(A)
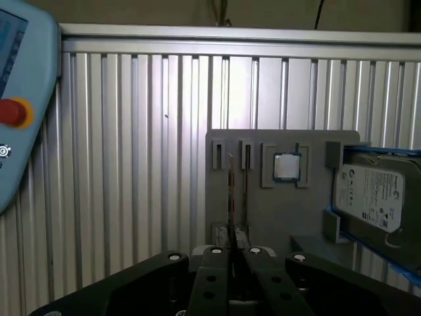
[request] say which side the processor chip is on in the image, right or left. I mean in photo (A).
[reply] Right
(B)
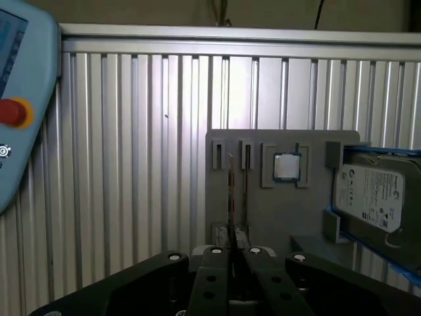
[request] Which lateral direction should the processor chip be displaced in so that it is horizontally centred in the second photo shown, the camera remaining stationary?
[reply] Left
